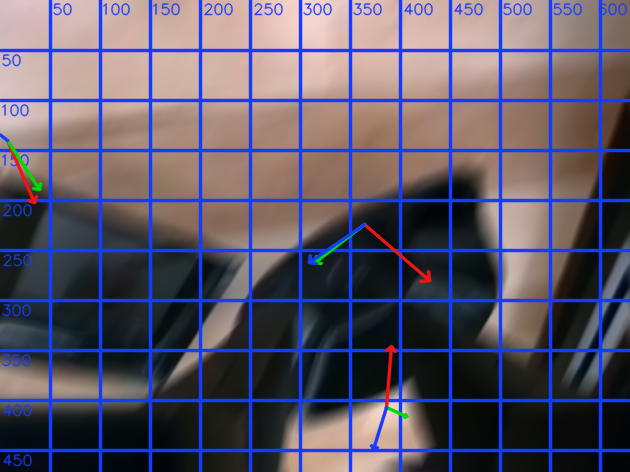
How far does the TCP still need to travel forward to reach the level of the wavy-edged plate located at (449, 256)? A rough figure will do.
Close to 50 mm.

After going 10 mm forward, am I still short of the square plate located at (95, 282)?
Yes.

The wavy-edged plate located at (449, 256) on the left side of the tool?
No.

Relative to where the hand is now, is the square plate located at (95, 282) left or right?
Left.

